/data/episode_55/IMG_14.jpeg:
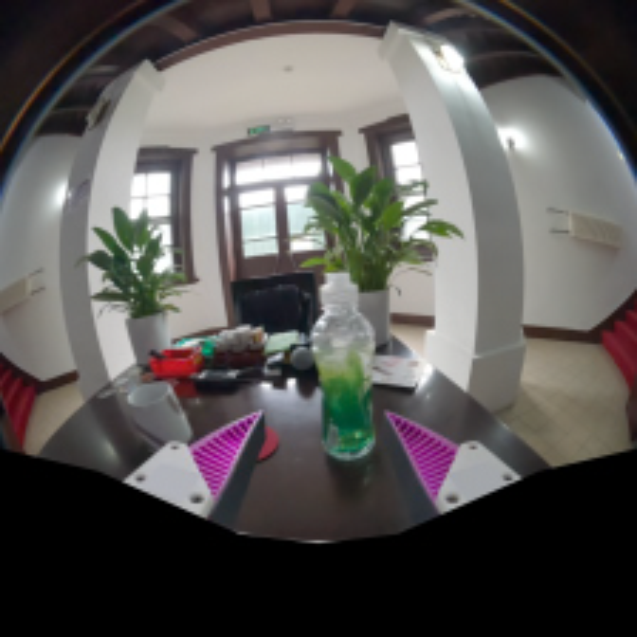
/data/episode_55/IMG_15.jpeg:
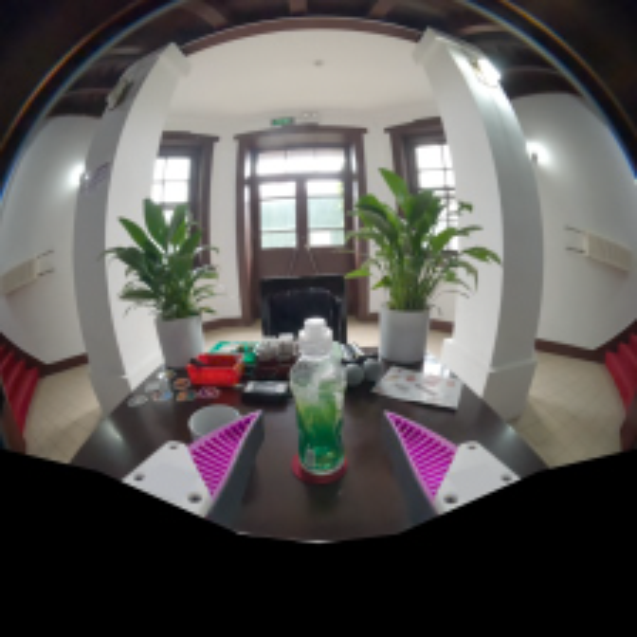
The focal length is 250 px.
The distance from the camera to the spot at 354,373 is 0.56 metres.
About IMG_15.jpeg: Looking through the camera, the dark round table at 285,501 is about 0.27 metres away.
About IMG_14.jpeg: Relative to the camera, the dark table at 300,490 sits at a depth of 0.23 metres.
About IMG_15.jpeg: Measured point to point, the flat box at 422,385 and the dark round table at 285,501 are 0.43 metres apart.
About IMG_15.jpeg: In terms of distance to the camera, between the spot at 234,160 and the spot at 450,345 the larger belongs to the spot at 234,160.
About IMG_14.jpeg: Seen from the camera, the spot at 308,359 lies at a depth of 0.52 metres.
